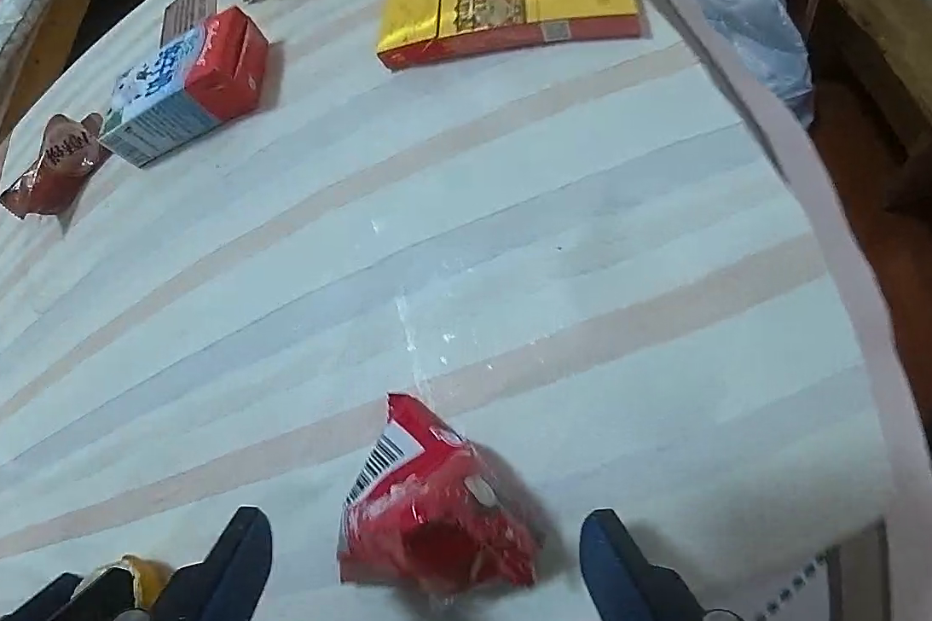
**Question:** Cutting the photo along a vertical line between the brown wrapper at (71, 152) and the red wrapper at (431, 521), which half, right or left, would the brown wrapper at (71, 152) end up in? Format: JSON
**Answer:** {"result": "left"}

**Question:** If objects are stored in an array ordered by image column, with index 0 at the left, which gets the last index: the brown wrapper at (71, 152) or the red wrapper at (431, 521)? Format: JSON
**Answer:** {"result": "the red wrapper"}

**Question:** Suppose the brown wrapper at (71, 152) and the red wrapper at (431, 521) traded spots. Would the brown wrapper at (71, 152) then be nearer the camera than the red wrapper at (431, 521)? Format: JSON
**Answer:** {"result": "yes"}

